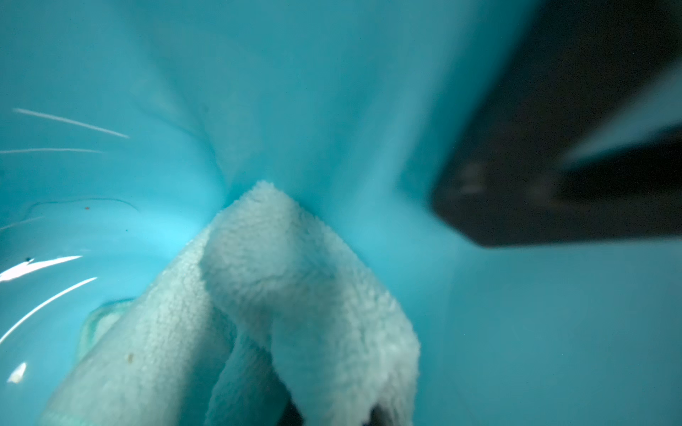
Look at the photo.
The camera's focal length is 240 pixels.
Determine whether pixel (58,322) is positioned at a distance of less than 20 centimetres from the camera. (yes/no)
Answer: Yes
what is distance of pixel (182,303) to the camera
No need to be exact.
Answer: 9 centimetres
What's the z-distance of pixel (168,397) from the camera? No need to be exact.
Answer: 8 centimetres
What's the camera depth reading for pixel (173,364)? No need to be exact.
Answer: 8 centimetres
Say the depth of pixel (104,281). No need to be exact.
Answer: 12 centimetres
Distance, pixel (104,281) to pixel (150,354)? No need to be exact.
Answer: 6 centimetres
Guess how far pixel (117,372) is from the lens. No need to be exact.
Answer: 8 centimetres
